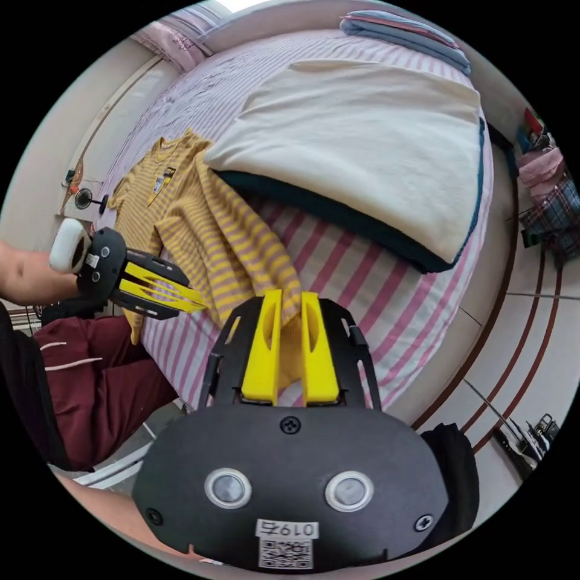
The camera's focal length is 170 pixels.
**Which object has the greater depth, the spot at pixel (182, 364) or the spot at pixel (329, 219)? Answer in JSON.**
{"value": "spot at pixel (182, 364)"}

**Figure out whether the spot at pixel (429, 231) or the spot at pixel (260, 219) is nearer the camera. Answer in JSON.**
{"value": "spot at pixel (429, 231)"}

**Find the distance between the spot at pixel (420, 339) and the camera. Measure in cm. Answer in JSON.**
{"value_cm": 19.9}

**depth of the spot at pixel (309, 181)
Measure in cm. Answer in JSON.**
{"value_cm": 15.3}

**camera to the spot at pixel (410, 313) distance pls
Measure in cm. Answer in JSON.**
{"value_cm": 19.7}

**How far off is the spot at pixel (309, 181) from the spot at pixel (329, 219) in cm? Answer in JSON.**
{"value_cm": 6.0}

